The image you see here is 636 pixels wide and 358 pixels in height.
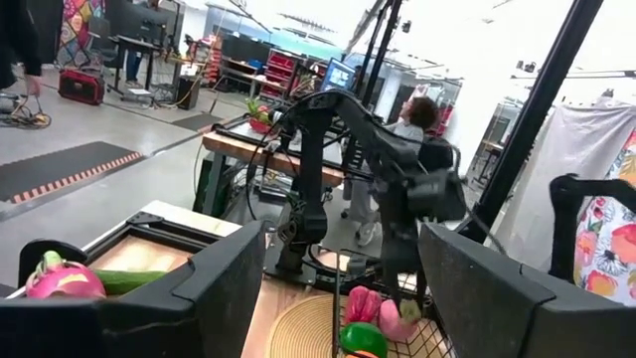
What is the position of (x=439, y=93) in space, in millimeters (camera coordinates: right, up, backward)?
(1860, 1360, -4981)

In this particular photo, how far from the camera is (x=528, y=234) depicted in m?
2.697

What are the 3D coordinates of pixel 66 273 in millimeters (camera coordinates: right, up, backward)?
(-361, -131, -452)

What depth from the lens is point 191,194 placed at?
2.878 meters

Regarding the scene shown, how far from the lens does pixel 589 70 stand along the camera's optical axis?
3.431 meters

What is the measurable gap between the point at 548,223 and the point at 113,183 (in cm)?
356.3

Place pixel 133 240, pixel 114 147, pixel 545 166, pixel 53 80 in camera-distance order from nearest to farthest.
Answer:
pixel 133 240
pixel 545 166
pixel 114 147
pixel 53 80

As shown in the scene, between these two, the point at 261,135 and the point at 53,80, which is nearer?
the point at 261,135

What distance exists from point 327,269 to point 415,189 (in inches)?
12.75

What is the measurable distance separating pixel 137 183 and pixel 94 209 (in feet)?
1.864

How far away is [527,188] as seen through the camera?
9.338 feet

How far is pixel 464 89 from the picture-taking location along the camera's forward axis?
15.886 ft

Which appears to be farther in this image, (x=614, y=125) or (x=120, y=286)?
(x=614, y=125)

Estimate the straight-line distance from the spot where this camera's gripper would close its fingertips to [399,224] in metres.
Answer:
0.441

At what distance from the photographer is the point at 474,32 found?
4624mm

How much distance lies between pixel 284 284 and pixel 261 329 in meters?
0.141

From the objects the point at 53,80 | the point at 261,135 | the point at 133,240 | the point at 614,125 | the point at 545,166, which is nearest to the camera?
the point at 133,240

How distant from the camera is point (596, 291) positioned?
206.6 cm

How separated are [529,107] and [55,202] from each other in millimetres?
2727

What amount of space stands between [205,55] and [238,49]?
0.547 metres

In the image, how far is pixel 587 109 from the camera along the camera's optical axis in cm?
248.7

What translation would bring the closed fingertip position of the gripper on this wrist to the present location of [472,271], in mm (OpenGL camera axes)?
(27, -3, 33)

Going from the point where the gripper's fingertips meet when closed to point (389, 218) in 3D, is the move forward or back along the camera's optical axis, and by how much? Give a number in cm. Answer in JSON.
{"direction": "forward", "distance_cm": 43.3}

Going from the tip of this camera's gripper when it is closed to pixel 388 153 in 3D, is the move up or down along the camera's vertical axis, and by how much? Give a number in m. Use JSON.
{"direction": "up", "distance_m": 0.067}

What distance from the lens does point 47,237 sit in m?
1.851

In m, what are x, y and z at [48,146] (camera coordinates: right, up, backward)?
(-2.489, 0.319, -2.911)
